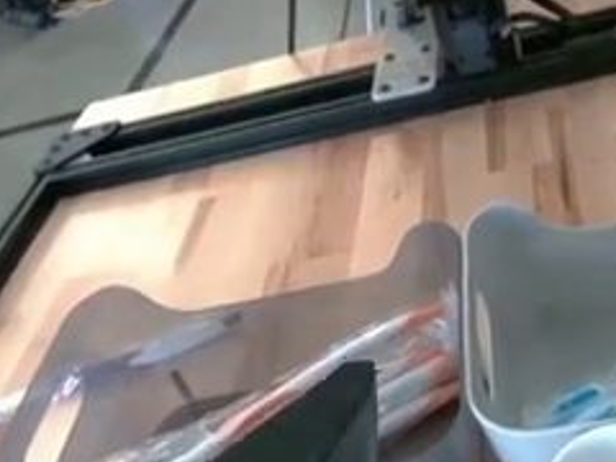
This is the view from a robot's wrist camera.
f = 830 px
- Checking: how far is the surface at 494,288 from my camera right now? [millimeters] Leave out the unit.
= 371
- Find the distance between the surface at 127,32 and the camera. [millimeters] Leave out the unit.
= 3818
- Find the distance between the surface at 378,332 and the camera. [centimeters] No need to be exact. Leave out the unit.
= 37
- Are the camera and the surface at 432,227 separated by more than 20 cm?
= Yes
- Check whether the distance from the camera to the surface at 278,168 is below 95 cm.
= Yes
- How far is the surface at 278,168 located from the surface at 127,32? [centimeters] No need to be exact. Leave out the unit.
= 337
